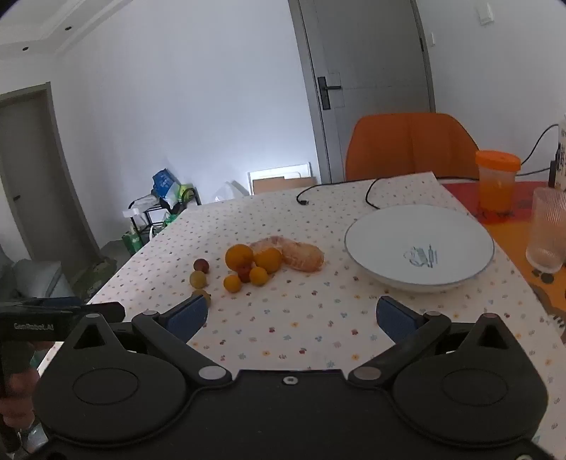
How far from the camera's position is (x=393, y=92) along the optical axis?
4.874 ft

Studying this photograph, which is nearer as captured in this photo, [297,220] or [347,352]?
[347,352]

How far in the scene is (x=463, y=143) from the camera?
67.5cm

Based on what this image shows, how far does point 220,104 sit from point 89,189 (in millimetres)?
1717

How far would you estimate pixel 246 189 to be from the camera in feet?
6.414

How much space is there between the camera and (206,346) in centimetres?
26.7

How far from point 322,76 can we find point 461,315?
170.4 centimetres

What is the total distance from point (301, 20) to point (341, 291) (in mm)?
1802

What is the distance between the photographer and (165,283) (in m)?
0.396

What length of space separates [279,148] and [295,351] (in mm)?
1718

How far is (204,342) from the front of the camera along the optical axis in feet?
0.893

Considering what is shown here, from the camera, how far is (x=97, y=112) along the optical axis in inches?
68.74

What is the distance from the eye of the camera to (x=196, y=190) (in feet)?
6.644

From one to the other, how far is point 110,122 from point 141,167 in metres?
0.553

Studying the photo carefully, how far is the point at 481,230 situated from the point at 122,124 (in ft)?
8.112

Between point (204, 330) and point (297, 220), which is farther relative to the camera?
point (297, 220)

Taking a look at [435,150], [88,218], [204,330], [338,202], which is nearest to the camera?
[204,330]

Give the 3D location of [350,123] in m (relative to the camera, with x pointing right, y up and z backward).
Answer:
(0.402, 0.750, -1.638)

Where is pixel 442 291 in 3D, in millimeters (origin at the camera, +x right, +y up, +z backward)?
(177, -66, -269)

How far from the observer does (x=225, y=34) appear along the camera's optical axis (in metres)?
1.424

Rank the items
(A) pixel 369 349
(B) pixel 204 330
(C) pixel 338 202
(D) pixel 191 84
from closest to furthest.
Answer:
(A) pixel 369 349
(B) pixel 204 330
(C) pixel 338 202
(D) pixel 191 84

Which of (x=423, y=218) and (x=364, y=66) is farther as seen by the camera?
(x=364, y=66)

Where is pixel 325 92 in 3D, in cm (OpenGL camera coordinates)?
(22.9, 94.1, -156.1)
